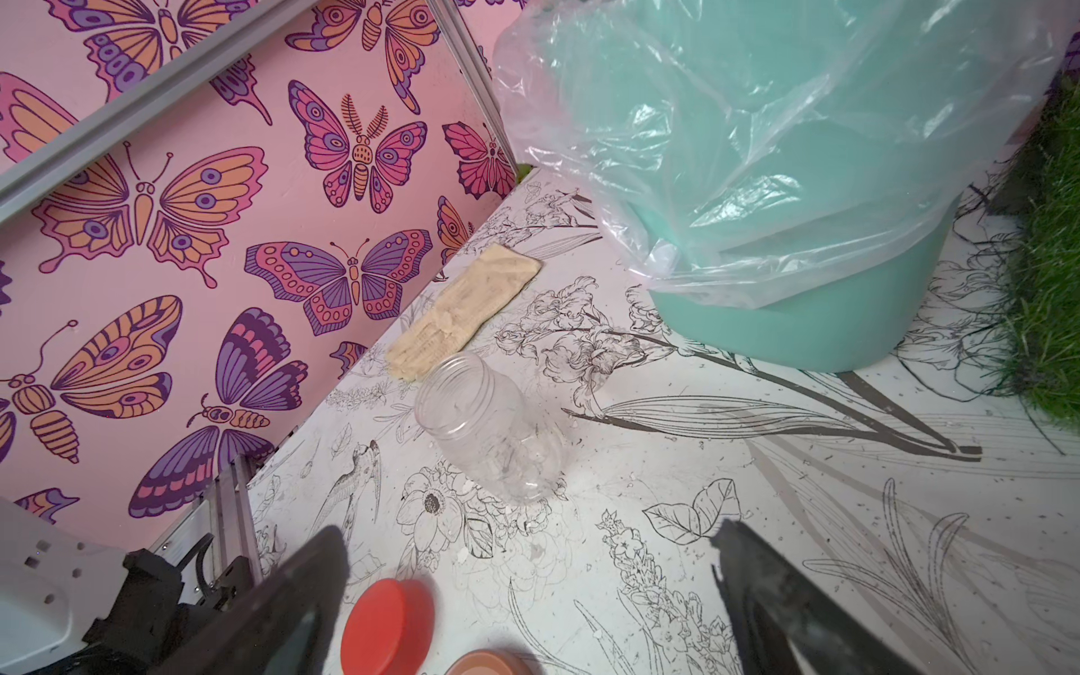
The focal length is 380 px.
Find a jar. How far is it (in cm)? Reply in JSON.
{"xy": [500, 439], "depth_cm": 27.2}
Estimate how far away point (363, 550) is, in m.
0.387
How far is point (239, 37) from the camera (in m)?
0.487
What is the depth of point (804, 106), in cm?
14.1
